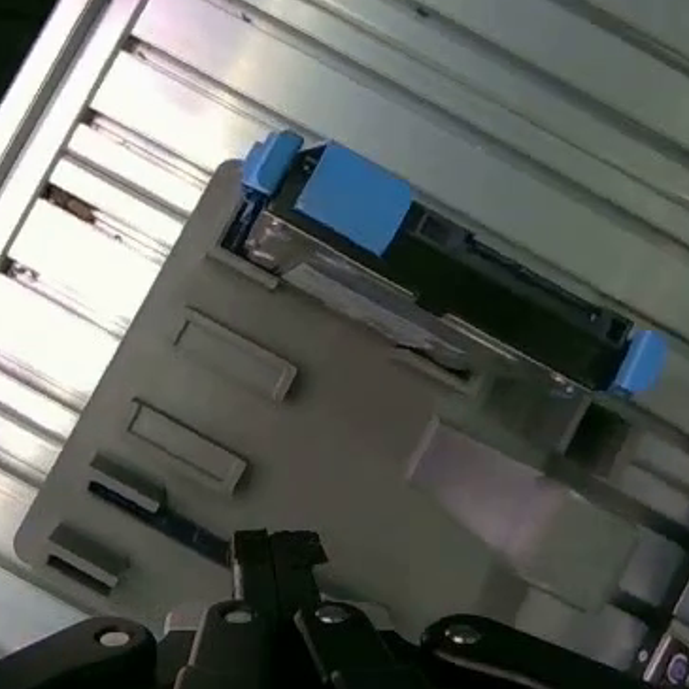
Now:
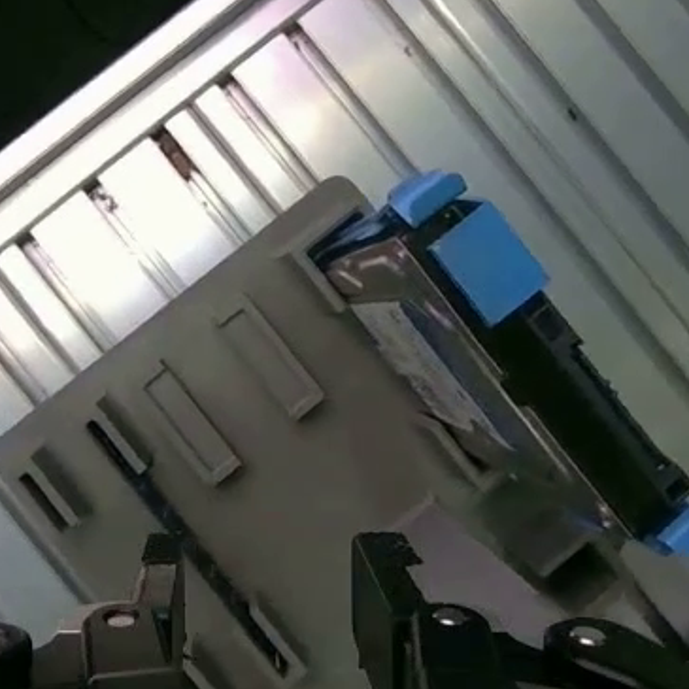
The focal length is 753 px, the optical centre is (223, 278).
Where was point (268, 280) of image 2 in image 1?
[201, 284]
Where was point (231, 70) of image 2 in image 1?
[90, 104]
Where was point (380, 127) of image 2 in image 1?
[247, 98]
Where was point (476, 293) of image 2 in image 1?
[352, 231]
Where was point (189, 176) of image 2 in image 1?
[93, 217]
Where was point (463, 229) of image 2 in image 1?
[319, 176]
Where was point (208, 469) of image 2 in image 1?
[219, 480]
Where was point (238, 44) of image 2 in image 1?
[87, 76]
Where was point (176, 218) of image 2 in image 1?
[99, 260]
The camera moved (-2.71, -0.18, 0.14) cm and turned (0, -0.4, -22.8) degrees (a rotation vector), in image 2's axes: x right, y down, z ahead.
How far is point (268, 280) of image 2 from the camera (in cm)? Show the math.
Match in image 1: (201, 284)
Lens distortion: small
With the camera's turn undone = (201, 284) rotated by (0, 0.4, 22.8) degrees = (206, 276)
Disparity in x = 206 - 268 = -62 px
Pixels from centre = 206 - 223 = -17 px
Depth = (focal length × move right - pixels from centre × move ahead) / disparity = (753 × (-2.71) - (-17) × 0.14) / (-62) = (-2040.63 - (-2.38)) / (-62) = -2038.25 / (-62) = 32.9 cm
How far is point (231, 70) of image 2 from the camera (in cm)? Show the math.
Match in image 1: (90, 104)
Lens distortion: small
With the camera's turn undone = (90, 104) rotated by (0, 0.4, 22.8) degrees = (173, 67)
Disparity in x = 173 - 231 = -58 px
Pixels from centre = 173 - 223 = -50 px
Depth = (focal length × move right - pixels from centre × move ahead) / disparity = (753 × (-2.71) - (-50) × 0.14) / (-58) = (-2040.63 - (-7)) / (-58) = -2033.63 / (-58) = 35.1 cm
